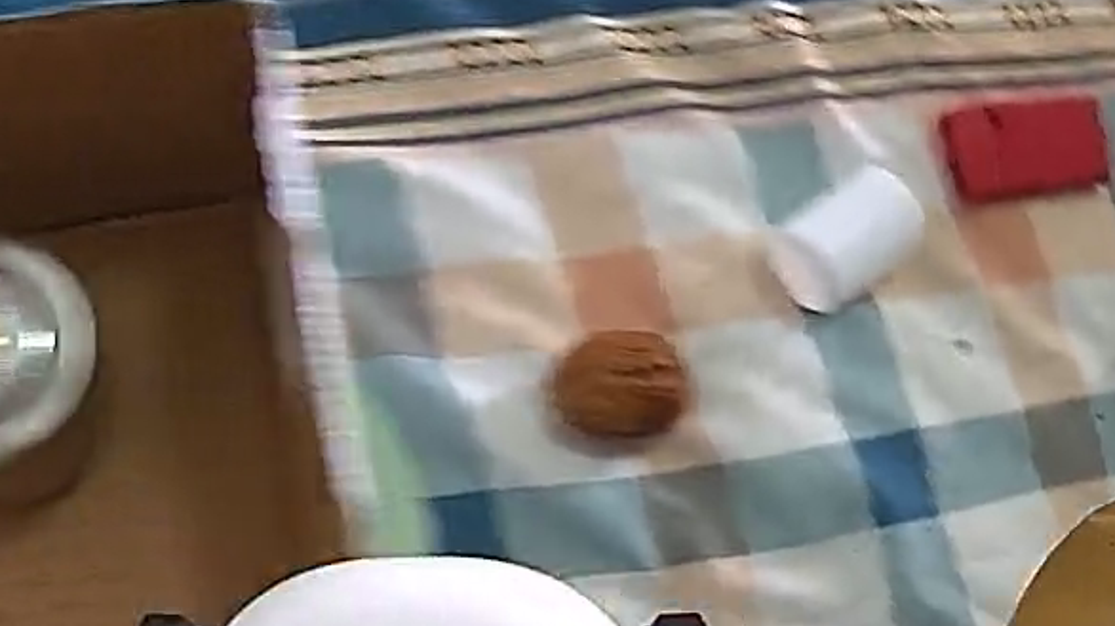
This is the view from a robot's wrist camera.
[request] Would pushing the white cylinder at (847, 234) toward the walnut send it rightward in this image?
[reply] no
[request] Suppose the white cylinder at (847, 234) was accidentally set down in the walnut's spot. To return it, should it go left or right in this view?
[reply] right
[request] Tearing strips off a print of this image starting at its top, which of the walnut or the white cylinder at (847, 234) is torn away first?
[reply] the white cylinder
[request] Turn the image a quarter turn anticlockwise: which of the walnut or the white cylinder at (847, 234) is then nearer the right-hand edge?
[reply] the walnut
